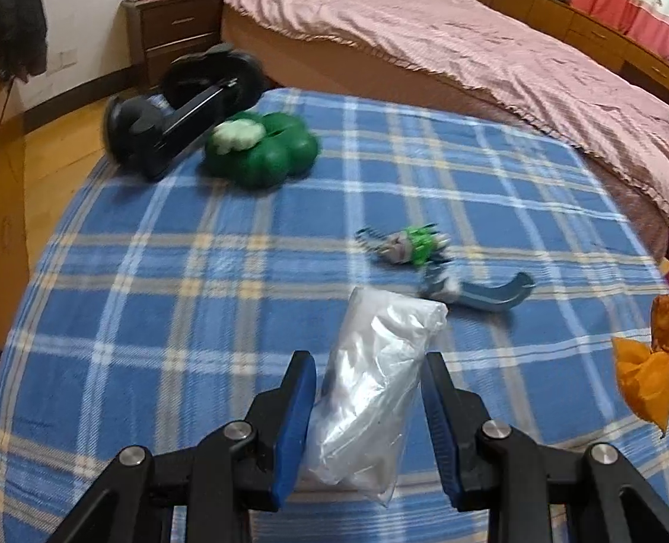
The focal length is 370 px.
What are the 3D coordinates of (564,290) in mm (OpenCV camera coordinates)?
(175, 15, 238)

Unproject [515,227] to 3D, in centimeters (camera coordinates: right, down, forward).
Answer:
(15.0, -3.7, 27.7)

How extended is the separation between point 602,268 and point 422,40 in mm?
922

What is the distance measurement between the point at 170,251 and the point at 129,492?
191 mm

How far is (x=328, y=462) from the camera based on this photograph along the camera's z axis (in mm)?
95

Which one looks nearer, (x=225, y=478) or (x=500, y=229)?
(x=225, y=478)

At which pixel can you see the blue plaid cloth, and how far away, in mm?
(169, 291), 207 mm

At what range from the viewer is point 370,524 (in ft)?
0.447

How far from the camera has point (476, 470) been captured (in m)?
0.067

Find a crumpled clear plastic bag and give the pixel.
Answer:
[376,386]

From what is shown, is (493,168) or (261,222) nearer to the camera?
(261,222)

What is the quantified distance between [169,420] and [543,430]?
0.662 ft

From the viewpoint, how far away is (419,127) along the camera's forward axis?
0.367m

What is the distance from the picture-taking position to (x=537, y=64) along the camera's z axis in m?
0.978

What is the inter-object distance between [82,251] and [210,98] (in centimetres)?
16.2

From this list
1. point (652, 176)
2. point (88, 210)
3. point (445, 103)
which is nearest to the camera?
point (88, 210)

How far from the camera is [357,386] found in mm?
107

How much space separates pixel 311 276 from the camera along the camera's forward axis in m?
0.224

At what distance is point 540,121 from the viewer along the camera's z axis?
69.1 centimetres
